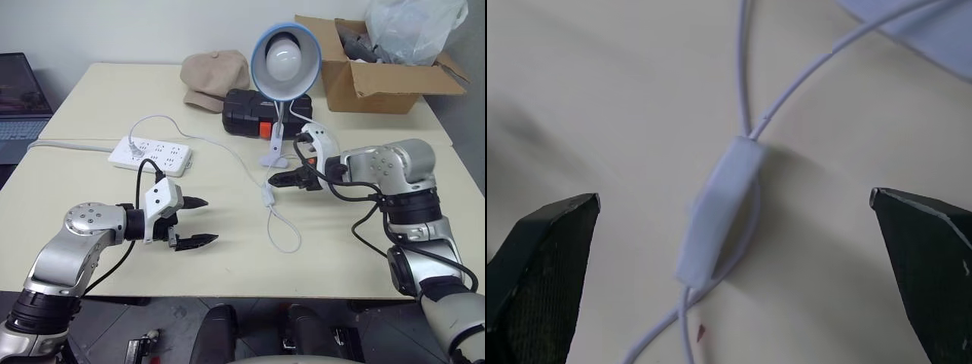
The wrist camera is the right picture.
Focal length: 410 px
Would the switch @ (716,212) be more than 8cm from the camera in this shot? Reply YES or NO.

YES.

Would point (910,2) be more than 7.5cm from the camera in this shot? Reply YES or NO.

YES.

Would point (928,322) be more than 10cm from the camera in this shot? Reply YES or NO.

NO.

